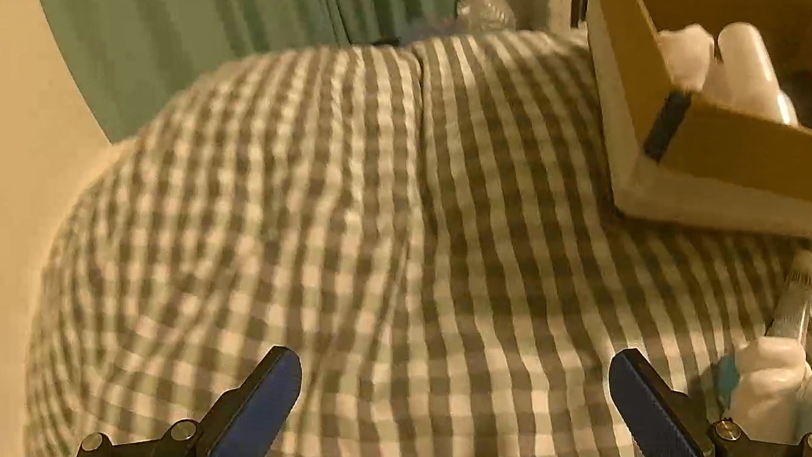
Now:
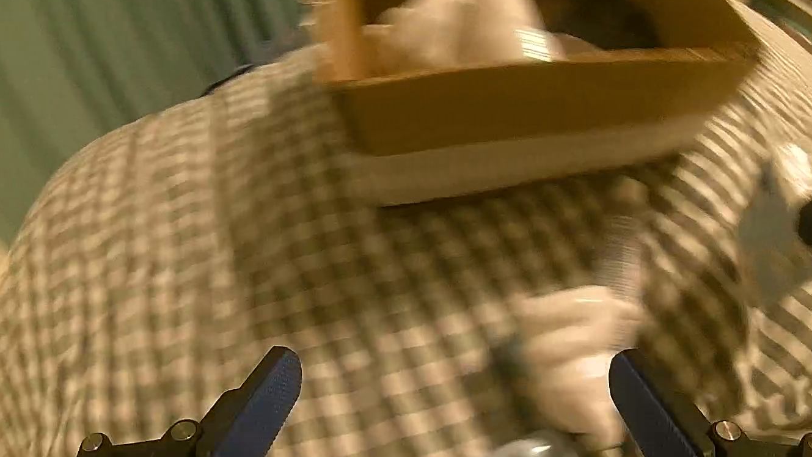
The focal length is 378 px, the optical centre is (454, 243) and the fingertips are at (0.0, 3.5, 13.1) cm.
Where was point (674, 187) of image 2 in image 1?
out of view
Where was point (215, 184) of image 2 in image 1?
[417, 138]
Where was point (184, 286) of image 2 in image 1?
[377, 232]
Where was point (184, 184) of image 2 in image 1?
[388, 126]
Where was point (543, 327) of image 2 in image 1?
[762, 366]
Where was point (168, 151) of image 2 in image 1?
[368, 87]
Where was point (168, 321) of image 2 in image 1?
[350, 265]
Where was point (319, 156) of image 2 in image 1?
[552, 145]
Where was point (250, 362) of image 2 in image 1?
[442, 337]
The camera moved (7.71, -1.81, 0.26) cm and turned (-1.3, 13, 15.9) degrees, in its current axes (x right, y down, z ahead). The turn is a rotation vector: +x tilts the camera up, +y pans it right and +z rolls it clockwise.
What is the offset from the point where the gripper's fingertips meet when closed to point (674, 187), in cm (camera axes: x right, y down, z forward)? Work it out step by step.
Match in image 1: out of view, so can't triangulate
Estimated depth ~ 21.2 cm
Right of the camera ~ 14.2 cm
Down from the camera ~ -3.6 cm
From the fingertips = (right, down, depth) - fingertips = (14.2, -3.6, 21.2) - (0.0, 3.5, 13.1) = (14.2, -7.1, 8.1) cm
Between the fingers? no
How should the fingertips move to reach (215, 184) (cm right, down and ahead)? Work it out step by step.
Match in image 1: (417, 138)
Lens distortion: too large to triangulate
Estimated depth ~ 23.5 cm
Right of the camera ~ -17.6 cm
Down from the camera ~ -4.4 cm
From the fingertips = (right, down, depth) - fingertips = (-17.6, -4.4, 23.5) - (0.0, 3.5, 13.1) = (-17.6, -7.9, 10.4) cm
Between the fingers? no
